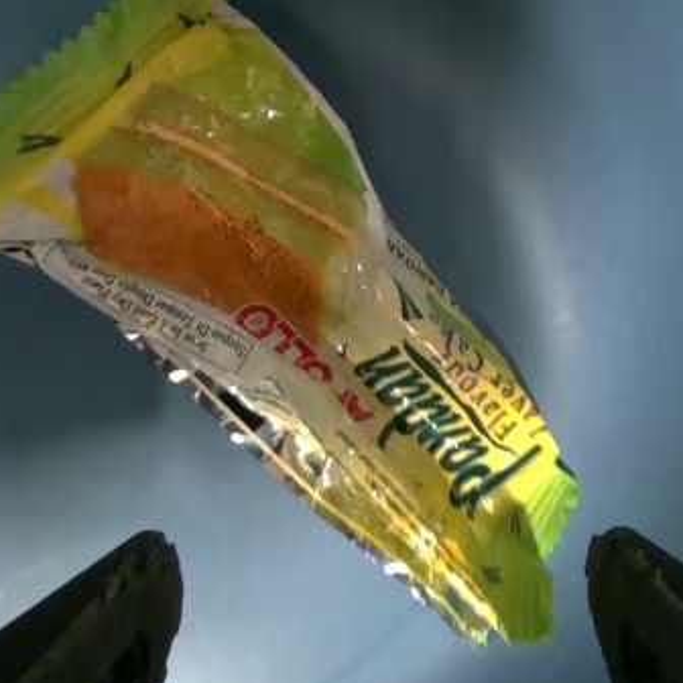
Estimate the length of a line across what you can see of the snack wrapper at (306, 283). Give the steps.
True size ≈ 12.4 cm
Endpoints: (30, 72), (576, 489)
Size in the image = √((576 − 30)² + (489 − 72)²) = 687 px
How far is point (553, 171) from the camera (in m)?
0.125
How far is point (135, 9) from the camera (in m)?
0.093
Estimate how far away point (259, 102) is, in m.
0.103
